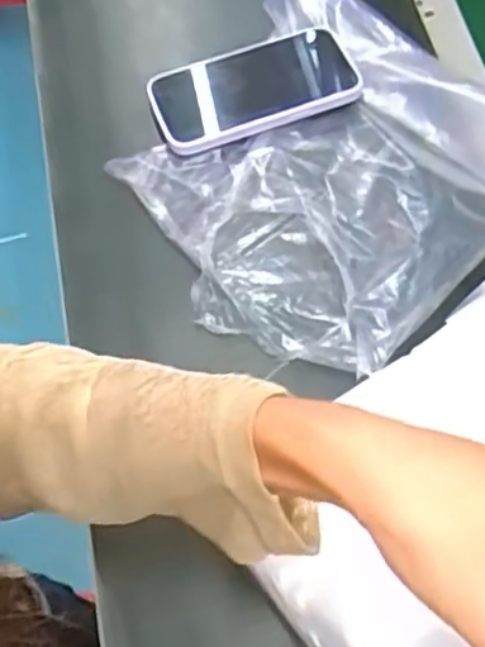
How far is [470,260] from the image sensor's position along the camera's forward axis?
0.495m

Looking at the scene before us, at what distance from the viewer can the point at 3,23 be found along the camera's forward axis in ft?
4.820

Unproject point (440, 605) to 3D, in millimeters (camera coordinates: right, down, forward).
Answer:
(61, 87, 228)

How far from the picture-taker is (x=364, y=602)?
0.370 m

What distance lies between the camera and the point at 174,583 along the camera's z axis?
0.504 meters

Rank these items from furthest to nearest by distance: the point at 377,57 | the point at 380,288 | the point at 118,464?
1. the point at 377,57
2. the point at 380,288
3. the point at 118,464

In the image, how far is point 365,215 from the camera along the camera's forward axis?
0.505 m

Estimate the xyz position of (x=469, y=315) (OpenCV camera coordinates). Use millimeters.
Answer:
(141, -5, 467)

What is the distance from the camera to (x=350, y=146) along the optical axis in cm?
54.8

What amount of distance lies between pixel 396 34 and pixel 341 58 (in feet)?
0.151

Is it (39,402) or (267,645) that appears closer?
(39,402)

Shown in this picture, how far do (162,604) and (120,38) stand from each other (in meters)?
0.427

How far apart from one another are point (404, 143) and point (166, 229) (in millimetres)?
180

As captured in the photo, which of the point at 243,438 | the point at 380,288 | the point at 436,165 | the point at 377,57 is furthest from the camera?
the point at 377,57

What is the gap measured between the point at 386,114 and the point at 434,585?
40.8 cm

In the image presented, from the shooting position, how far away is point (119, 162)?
1.767 feet

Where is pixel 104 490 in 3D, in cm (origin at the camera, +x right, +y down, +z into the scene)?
(-5.9, 7.2, 32.8)

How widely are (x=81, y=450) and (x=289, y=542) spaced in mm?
95

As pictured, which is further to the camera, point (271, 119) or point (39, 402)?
point (271, 119)

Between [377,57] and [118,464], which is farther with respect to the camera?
[377,57]

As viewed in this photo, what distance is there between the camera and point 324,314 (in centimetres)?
49.2

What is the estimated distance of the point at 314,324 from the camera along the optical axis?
490mm

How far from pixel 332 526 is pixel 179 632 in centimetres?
17.7
